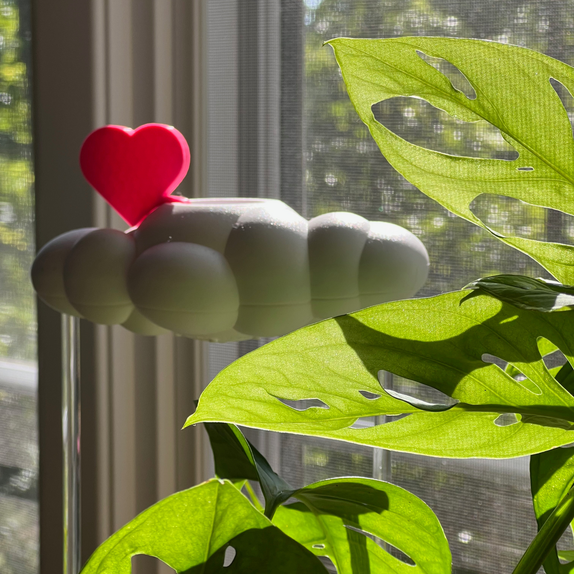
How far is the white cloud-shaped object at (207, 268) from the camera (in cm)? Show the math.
Endpoints: (32, 268), (427, 268)
Actual size ~ 10.1 cm
Size in pixels = 427 - 32 = 395 px
Focal length ~ 1520 px
Depth = focal length * actual size / size in pixels = 1520 * 10.1 / 395 = 38.9 cm
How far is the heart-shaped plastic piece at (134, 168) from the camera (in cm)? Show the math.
Endpoints: (79, 162), (190, 162)
Actual size ~ 3.0 cm
Size in pixels = 190 - 79 = 111 px
Depth = focal length * actual size / size in pixels = 1520 * 3.0 / 111 = 41.1 cm
